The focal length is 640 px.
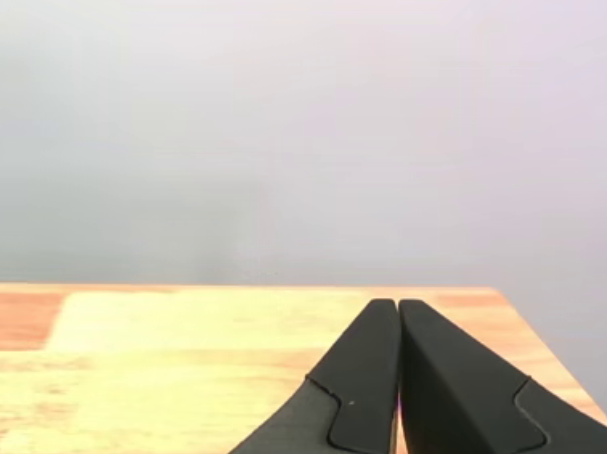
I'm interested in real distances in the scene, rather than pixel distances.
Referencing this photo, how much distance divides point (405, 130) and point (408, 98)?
0.05 metres

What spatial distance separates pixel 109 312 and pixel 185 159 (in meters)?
0.56

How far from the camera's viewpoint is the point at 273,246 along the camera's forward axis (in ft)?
3.57

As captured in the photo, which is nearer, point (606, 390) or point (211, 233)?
point (211, 233)

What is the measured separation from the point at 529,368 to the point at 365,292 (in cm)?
14.9

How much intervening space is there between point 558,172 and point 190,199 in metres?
0.63

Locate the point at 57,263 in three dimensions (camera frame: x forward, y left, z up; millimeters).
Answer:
(1058, 399, -60)

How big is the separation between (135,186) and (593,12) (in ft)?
2.56

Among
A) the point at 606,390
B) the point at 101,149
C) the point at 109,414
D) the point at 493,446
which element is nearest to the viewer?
the point at 493,446

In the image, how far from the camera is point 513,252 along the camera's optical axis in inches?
44.58

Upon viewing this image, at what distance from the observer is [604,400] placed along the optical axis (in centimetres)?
129.3

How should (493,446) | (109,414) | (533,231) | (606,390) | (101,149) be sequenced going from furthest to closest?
(606,390) > (533,231) > (101,149) > (109,414) > (493,446)

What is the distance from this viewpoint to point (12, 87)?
3.093ft

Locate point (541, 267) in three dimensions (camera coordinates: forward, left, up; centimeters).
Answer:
(115.0, -44.3, -7.5)

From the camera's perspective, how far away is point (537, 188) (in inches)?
42.79

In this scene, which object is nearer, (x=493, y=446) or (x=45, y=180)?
(x=493, y=446)

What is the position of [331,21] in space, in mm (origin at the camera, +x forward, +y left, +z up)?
(950, -43, 311)

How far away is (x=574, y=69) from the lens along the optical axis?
1.01 m

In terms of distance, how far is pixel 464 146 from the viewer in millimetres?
1045

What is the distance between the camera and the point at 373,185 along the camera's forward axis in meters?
1.06

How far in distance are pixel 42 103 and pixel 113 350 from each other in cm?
63.8

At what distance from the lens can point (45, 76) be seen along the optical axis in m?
0.94

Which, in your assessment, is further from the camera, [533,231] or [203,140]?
[533,231]
